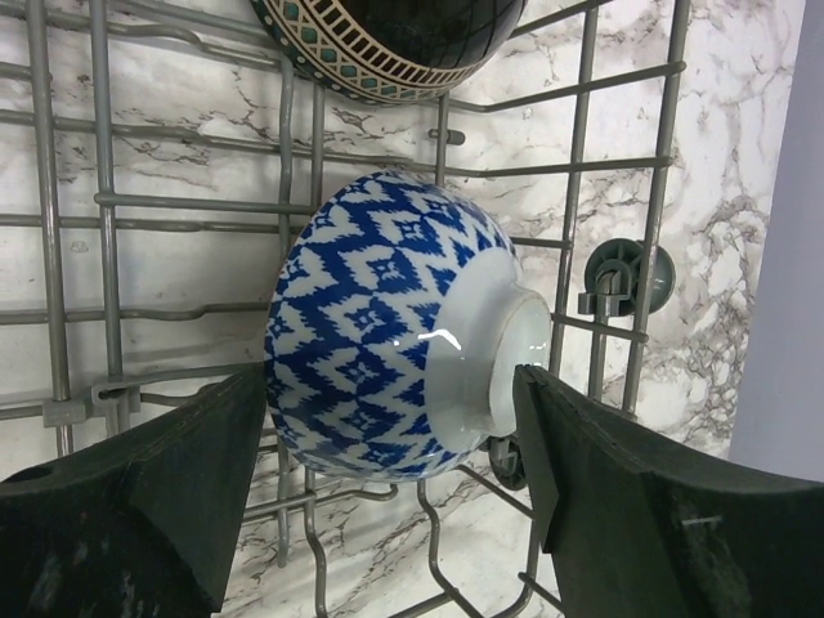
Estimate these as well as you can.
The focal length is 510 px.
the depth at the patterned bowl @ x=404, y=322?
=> Its depth is about 13.4 cm.
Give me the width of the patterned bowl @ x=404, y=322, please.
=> My estimate is 7.2 cm.
